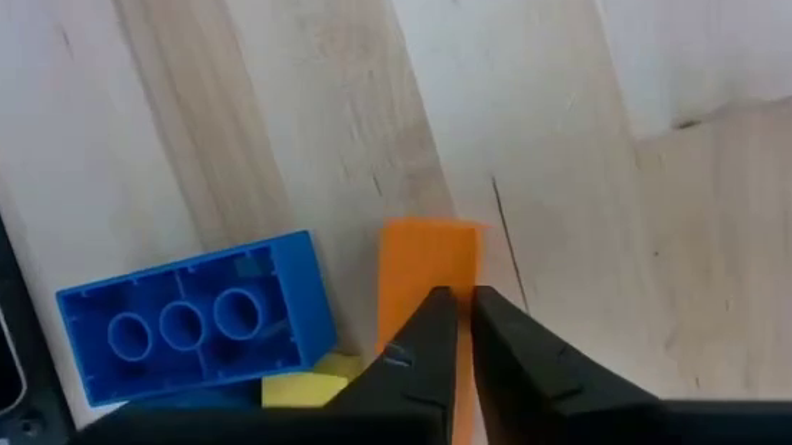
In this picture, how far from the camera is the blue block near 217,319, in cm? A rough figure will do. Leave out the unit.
11
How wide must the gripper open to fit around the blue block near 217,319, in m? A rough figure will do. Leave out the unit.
0.03
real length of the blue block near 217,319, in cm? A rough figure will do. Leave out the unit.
6
